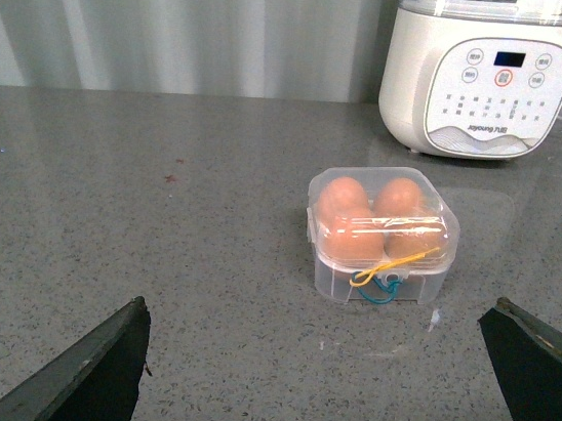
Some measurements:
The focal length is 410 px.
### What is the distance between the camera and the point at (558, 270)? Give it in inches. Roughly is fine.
13

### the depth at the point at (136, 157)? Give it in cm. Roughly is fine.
50

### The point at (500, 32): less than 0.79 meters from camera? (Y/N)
Y

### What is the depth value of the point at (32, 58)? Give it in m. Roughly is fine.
0.72

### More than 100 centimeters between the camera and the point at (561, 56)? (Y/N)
N

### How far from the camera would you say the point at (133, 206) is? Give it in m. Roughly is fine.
0.40

